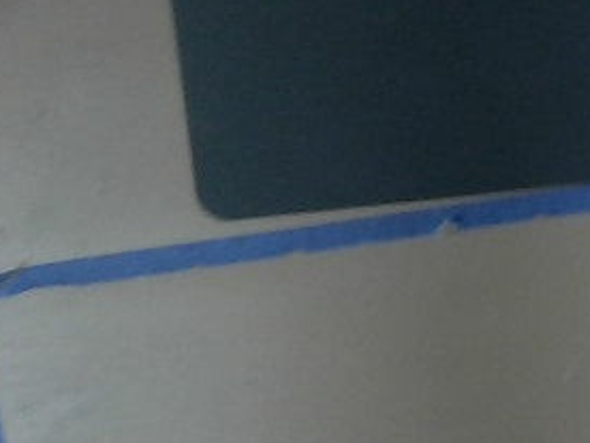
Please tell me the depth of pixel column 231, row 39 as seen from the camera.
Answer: 336 millimetres.
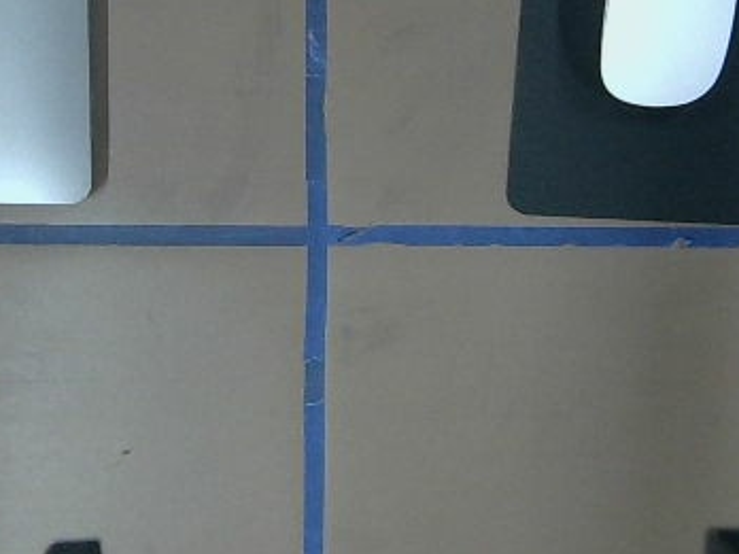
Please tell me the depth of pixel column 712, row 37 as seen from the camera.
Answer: 448 millimetres.
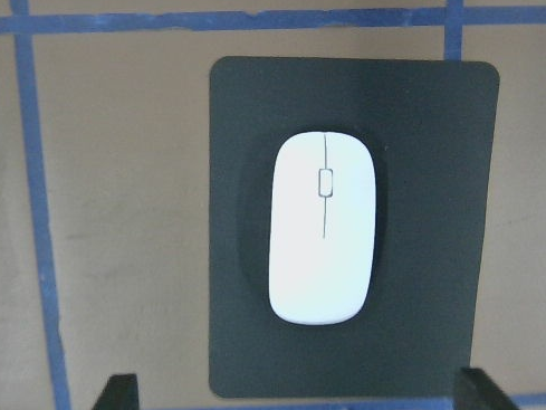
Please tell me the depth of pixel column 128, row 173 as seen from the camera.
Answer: 294 millimetres.
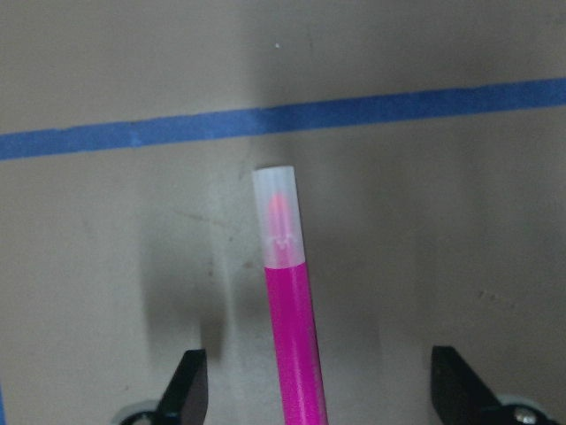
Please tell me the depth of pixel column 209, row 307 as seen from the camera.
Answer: 161 millimetres.
